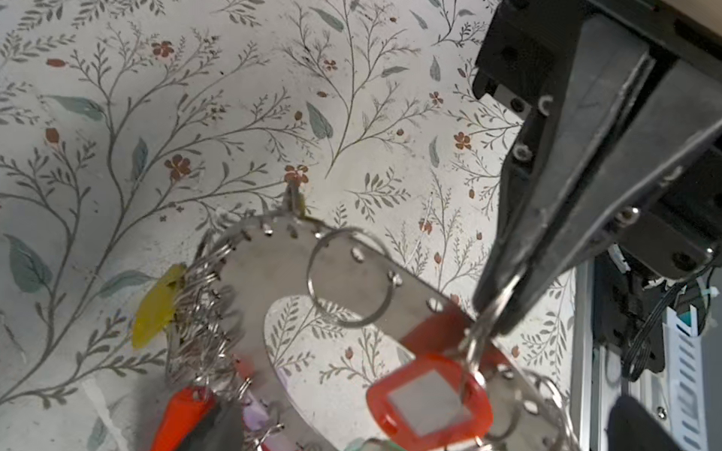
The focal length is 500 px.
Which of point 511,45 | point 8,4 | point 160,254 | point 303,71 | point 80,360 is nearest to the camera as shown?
point 511,45

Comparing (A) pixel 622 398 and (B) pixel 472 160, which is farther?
(B) pixel 472 160

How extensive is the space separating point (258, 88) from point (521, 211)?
306 millimetres

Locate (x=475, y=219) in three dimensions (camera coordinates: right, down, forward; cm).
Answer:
(9.6, -0.6, 41.5)

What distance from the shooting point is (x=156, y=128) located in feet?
1.115

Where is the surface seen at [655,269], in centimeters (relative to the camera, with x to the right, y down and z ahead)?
(10.2, 1.4, 16.8)

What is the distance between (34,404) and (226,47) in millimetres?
239

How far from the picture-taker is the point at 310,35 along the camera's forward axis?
0.426 m

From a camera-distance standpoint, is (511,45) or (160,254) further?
(160,254)

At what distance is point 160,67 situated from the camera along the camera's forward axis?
358mm

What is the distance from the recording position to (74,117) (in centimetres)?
32.2

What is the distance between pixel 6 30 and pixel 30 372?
0.641 feet

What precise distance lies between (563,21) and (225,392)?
17.9 cm

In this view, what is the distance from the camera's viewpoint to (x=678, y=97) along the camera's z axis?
0.119 metres

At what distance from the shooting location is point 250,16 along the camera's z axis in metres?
0.408

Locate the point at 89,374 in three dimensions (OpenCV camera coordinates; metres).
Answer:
(-0.129, 0.064, 0.278)

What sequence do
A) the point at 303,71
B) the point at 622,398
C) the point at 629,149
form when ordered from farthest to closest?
1. the point at 303,71
2. the point at 629,149
3. the point at 622,398

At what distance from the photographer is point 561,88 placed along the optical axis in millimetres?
125

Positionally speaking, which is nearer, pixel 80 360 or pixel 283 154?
pixel 80 360

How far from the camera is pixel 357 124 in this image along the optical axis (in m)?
0.406

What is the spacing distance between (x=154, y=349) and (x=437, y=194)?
221 millimetres

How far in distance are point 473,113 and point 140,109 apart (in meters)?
0.281

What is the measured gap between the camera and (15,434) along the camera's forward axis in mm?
260
